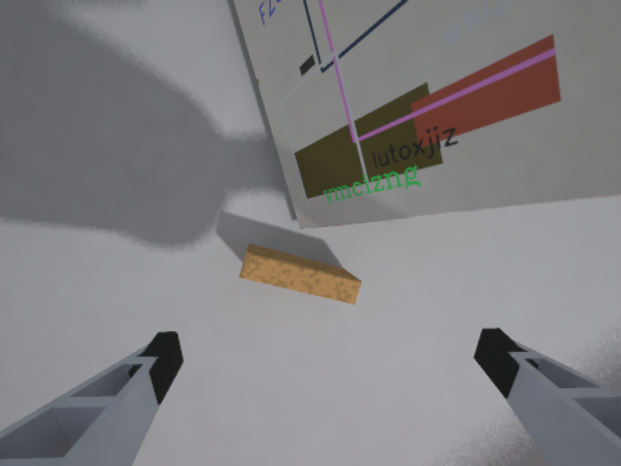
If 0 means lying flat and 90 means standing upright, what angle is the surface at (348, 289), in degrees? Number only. 0
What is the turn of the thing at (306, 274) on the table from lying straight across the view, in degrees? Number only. 17
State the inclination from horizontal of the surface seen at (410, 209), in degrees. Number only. 62
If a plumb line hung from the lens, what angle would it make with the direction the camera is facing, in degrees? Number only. 12
